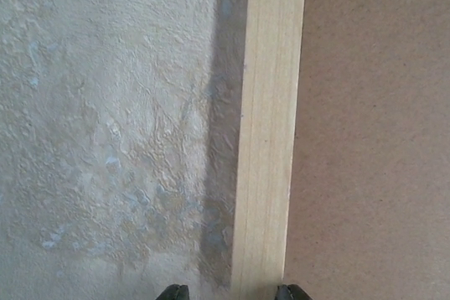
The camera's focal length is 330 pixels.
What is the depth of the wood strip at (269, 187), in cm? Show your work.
Actual span ≈ 1.5 cm
Endpoints: (237, 185), (289, 189)
Span in pixels = √((289 − 237)² + (189 − 185)²) = 52 px
Depth = focal length × actual span / span in pixels = 330 × 1.5 / 52 = 9.5 cm
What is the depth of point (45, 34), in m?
0.107
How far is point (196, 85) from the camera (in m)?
0.105
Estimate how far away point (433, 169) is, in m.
0.096
